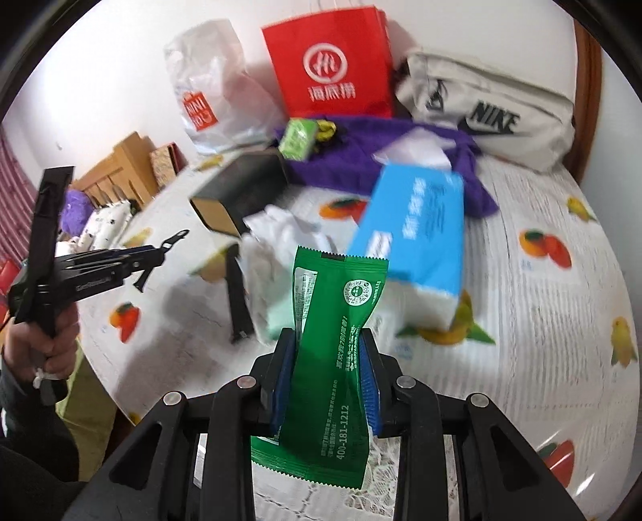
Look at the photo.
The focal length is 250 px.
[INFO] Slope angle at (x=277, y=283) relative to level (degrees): 27 deg
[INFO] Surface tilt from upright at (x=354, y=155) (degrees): 88 deg
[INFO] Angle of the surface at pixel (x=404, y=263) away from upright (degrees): 82 deg
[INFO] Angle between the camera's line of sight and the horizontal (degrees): 48 deg
